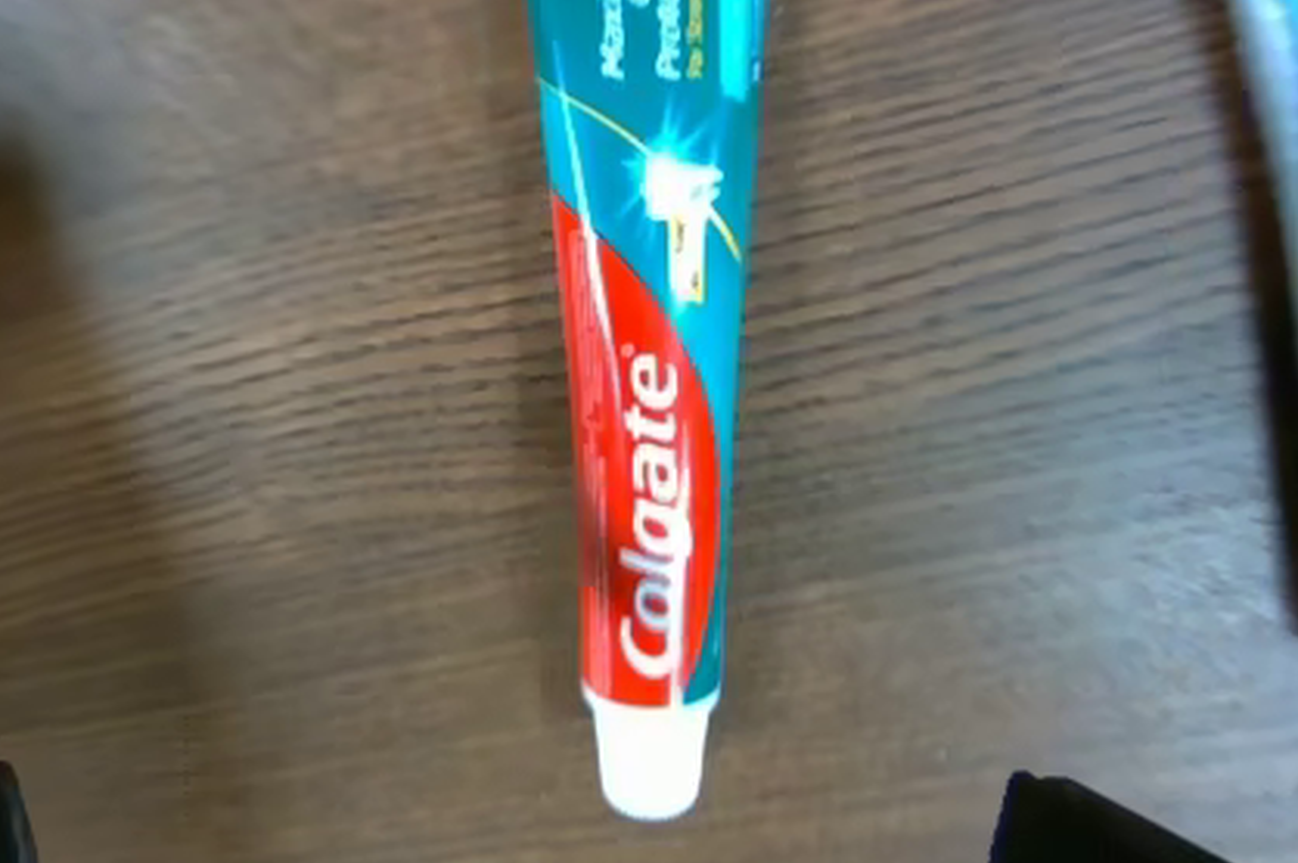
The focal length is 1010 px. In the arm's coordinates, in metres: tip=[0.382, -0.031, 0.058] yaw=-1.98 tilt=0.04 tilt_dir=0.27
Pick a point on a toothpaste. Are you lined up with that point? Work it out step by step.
Toothpaste: at (644, 358)
Where the gripper would land: (550, 502)
Offset right in the picture ≈ 0.012 m
Offset up in the picture ≈ 0.029 m
Picture right, in the arm's axes = (cos(yaw), sin(yaw)) = (cos(-1.98), sin(-1.98)) = (-0.398, -0.917)
Picture up, in the arm's axes = (-sin(yaw), cos(yaw)) = (0.917, -0.398)
Move = offset right × picture right + offset up × picture up = 0.012 × (-0.398, -0.917) + 0.029 × (0.917, -0.398) = (0.022, -0.023) m
Goal = tip + move = (0.382, -0.031) + (0.022, -0.023) = (0.404, -0.054) m
Distance to move = √(0.022² + (-0.023)²) = 0.032 m
Lined up (within 0.02 m)? 0.032 ≥ 0.02, so no
